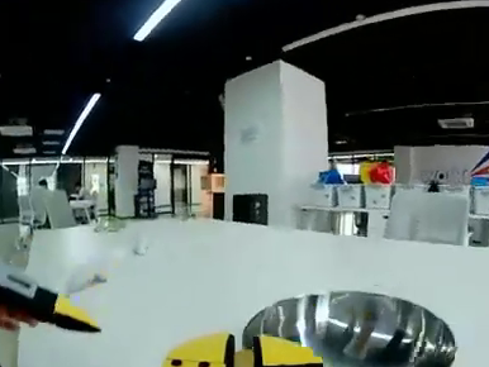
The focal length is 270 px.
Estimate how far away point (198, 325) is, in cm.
40.7
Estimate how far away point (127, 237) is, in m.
1.196
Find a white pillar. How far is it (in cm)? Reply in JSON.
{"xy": [275, 110], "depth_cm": 299.7}
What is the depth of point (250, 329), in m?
0.241
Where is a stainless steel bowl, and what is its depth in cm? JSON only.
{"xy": [385, 343], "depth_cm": 22.1}
